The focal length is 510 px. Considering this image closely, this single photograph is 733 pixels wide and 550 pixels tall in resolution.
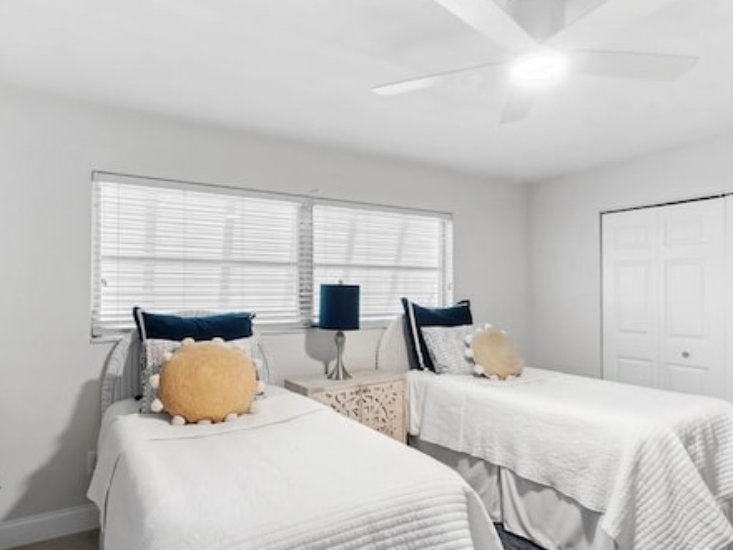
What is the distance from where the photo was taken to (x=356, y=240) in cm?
382

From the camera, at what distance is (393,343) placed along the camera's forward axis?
12.7 feet

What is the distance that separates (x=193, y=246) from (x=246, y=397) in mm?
1243

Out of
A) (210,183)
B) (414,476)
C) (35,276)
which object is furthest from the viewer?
(210,183)

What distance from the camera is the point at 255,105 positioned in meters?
2.84

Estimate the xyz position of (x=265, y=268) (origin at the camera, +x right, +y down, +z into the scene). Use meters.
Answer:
(-0.67, -0.04, 3.44)

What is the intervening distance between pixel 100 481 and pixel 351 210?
2.35m

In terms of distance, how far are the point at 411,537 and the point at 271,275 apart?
2259mm

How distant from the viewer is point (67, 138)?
109 inches

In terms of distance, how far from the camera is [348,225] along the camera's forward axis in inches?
149

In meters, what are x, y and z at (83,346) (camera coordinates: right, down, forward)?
(-1.52, 0.38, 2.81)

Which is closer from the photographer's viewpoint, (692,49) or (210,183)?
(692,49)

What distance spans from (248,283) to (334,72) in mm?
1526

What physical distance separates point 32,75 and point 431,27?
1907 millimetres

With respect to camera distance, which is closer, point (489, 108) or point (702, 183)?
point (489, 108)

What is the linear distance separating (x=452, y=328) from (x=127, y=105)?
2465mm

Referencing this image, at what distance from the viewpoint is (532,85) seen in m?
2.21

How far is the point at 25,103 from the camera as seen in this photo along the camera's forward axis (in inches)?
105

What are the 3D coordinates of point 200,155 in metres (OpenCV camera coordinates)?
(-1.02, -0.74, 3.18)

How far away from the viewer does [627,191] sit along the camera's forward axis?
13.0 feet

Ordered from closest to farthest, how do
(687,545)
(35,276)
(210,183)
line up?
1. (687,545)
2. (35,276)
3. (210,183)

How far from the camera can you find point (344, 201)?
3756 mm

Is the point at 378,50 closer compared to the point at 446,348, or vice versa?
the point at 378,50
